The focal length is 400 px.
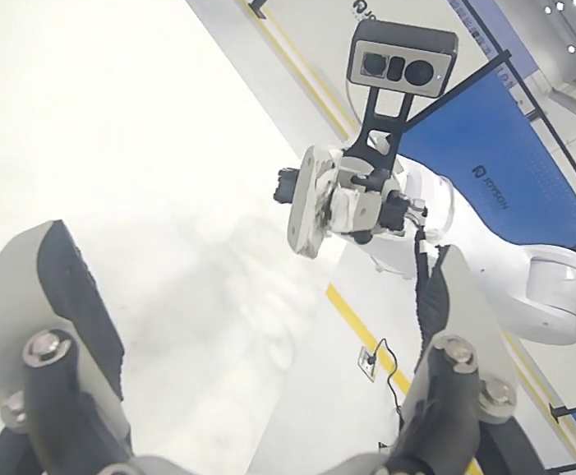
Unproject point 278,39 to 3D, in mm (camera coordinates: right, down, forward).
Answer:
(-77, -1549, 3046)

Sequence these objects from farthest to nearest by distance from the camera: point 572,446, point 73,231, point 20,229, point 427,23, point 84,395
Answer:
point 572,446
point 427,23
point 73,231
point 20,229
point 84,395

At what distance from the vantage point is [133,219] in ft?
1.240

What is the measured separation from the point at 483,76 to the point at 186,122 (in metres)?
2.735

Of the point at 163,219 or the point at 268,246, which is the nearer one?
the point at 163,219

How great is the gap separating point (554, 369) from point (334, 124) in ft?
9.275

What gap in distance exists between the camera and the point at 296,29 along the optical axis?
9.587 ft

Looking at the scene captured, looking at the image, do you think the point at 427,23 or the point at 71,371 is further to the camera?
the point at 427,23

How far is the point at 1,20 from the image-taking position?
36.1 cm

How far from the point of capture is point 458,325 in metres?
0.095

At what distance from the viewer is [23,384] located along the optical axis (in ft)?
0.234

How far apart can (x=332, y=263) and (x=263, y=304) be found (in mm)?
223

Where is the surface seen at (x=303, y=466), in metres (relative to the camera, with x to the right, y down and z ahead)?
(0.051, 0.735, 1.247)

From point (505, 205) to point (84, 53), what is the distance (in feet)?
10.162

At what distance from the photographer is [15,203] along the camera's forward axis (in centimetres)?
29.5

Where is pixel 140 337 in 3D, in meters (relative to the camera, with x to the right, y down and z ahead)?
(-0.125, 0.084, 0.325)

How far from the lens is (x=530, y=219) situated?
2.911 meters

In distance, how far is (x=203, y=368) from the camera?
362 mm

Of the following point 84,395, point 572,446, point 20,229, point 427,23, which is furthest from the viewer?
point 572,446

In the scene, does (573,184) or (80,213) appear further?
(573,184)

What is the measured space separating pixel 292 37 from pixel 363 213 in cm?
313.1

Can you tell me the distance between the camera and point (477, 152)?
2854mm

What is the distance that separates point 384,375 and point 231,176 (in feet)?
5.173
